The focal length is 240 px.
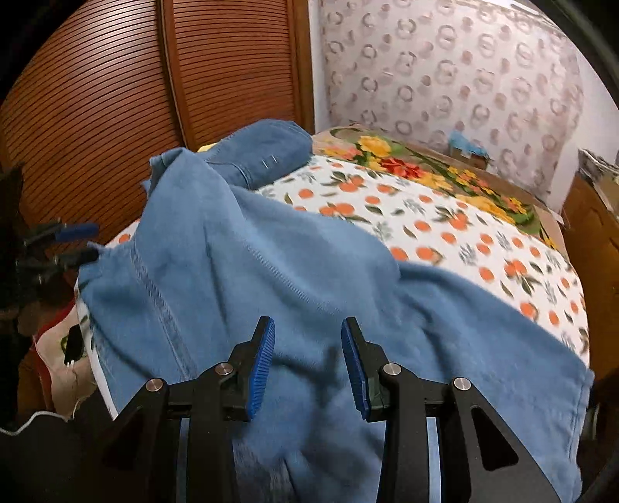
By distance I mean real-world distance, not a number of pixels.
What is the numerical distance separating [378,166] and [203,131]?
0.76 m

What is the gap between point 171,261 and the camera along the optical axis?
15.1 centimetres

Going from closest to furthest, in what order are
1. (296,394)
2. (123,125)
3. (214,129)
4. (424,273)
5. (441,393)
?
(441,393) → (296,394) → (424,273) → (123,125) → (214,129)

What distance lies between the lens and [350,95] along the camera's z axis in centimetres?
173.4

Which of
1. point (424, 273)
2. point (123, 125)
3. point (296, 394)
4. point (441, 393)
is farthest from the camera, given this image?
point (123, 125)

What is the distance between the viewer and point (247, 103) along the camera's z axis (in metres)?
0.86

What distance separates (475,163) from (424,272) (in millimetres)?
1793

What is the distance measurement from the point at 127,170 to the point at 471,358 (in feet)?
2.88

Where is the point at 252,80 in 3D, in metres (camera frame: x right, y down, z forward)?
(-0.222, -0.823, 0.808)

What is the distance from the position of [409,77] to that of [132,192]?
79.95 inches

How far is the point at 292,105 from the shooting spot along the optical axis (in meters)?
1.08

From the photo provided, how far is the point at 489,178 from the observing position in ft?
3.35

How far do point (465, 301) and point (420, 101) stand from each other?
204.8 centimetres

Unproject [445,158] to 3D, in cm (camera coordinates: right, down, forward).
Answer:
(83.2, -64.4, 113.6)

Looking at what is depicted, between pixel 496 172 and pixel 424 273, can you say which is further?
pixel 496 172

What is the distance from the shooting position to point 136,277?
143 mm

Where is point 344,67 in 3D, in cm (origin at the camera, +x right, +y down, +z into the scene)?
(35.7, -175.3, 155.7)

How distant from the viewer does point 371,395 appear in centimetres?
6.7

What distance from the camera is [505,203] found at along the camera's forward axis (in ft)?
2.80

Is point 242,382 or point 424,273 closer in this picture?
point 242,382

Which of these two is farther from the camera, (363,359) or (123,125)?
(123,125)

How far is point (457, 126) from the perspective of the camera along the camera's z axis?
140.0 centimetres
